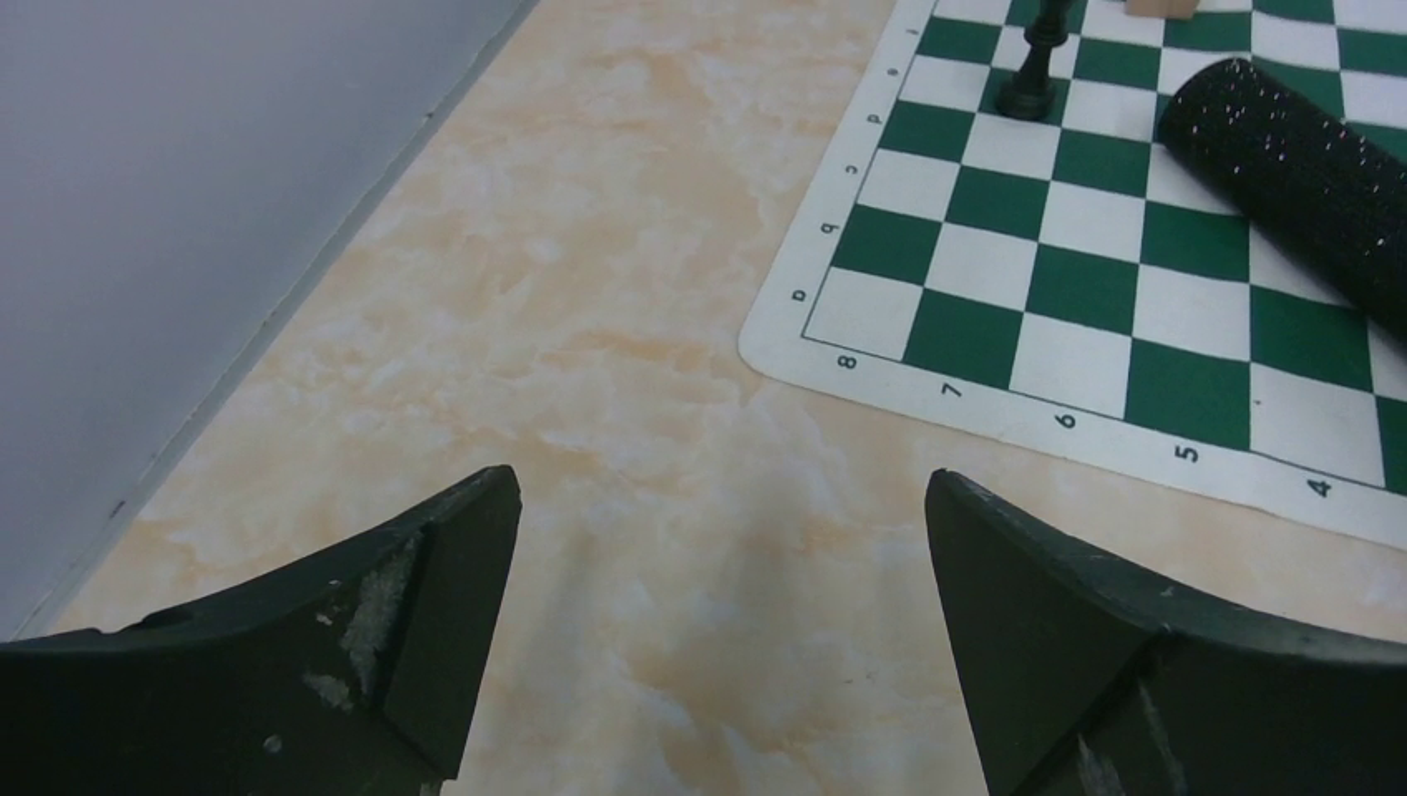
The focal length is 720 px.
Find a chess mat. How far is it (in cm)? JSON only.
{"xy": [1079, 282], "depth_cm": 26.6}
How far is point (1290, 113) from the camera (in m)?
0.258
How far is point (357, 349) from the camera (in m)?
0.278
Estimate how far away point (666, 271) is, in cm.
28.8
